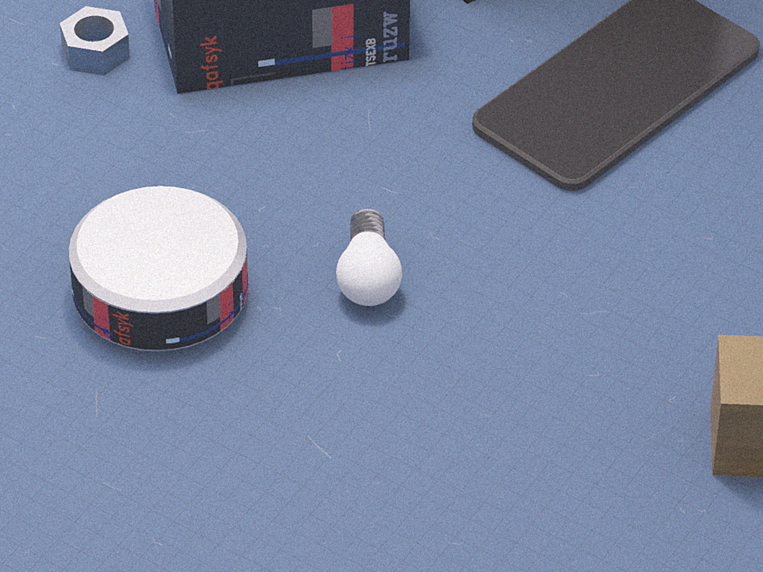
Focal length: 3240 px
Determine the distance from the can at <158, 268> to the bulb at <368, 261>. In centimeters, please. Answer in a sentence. As the crow flies, the can at <158, 268> to the bulb at <368, 261> is 10 centimetres.
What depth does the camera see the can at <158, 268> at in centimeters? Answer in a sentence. Seen from the camera, the can at <158, 268> lies at a depth of 153 centimetres.
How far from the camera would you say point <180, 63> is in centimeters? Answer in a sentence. Along the camera's viewing axis, point <180, 63> is 166 centimetres out.
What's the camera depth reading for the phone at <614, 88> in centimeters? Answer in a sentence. The phone at <614, 88> is at a depth of 166 centimetres.
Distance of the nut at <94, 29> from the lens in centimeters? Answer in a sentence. The nut at <94, 29> is at a depth of 169 centimetres.
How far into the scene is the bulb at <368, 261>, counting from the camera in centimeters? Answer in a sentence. Seen from the camera, the bulb at <368, 261> lies at a depth of 154 centimetres.
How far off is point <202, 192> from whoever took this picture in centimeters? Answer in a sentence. The estimated depth of point <202, 192> from the camera is 162 centimetres.
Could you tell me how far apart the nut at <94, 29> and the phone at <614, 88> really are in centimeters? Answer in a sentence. The vector from the nut at <94, 29> to the phone at <614, 88> has a length of 27 centimetres.
